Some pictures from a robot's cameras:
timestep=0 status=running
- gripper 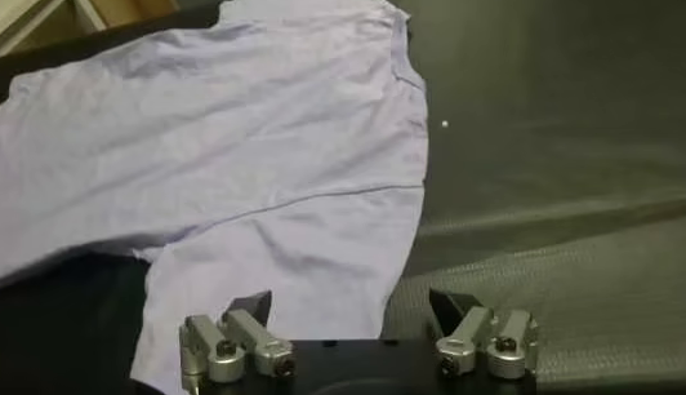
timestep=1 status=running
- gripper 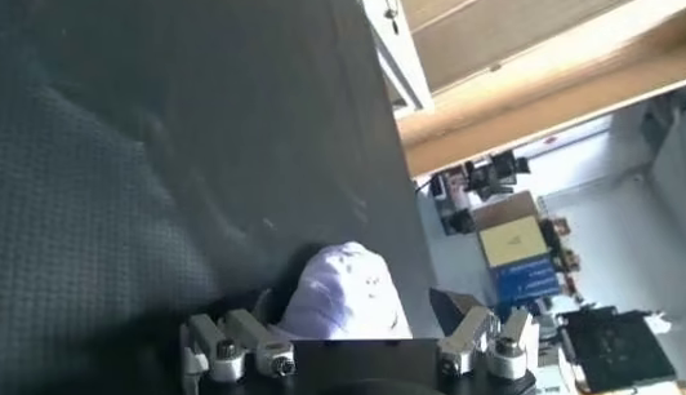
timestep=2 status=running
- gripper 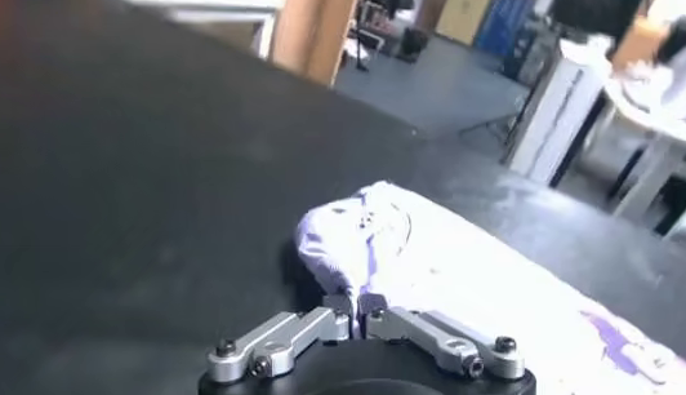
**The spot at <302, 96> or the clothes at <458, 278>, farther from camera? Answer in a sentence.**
I think the spot at <302, 96>.

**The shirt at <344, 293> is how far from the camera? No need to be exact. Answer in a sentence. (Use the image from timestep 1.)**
I'd say 25 centimeters.

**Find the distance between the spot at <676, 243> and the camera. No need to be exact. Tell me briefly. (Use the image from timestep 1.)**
Maybe 636 centimeters.

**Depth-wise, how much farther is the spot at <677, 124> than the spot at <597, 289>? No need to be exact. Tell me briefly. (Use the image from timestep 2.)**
By about 76 centimeters.

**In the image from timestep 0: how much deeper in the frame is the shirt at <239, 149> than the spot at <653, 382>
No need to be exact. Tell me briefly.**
Around 18 centimeters deeper.

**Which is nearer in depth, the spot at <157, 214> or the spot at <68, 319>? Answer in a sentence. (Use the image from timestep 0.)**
The spot at <68, 319> is closer to the camera.

